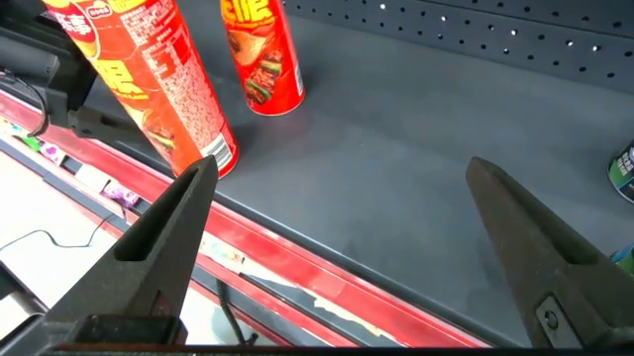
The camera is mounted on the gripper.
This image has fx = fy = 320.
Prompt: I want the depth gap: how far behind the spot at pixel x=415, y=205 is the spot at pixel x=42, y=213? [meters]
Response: by 1.12 metres

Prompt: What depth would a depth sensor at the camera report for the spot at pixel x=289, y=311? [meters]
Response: 0.63 metres, roughly.

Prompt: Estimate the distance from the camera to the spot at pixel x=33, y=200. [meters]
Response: 1.42 metres.

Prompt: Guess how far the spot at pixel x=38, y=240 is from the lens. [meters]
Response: Its depth is about 1.32 metres.

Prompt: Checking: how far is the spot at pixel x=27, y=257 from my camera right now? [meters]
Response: Roughly 1.29 metres.

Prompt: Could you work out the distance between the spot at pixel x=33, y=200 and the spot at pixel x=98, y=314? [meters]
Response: 1.81 metres or so.

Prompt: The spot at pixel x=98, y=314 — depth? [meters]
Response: 0.06 metres from the camera.

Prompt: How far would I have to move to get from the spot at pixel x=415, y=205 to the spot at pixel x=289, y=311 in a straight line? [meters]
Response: Close to 0.46 metres.

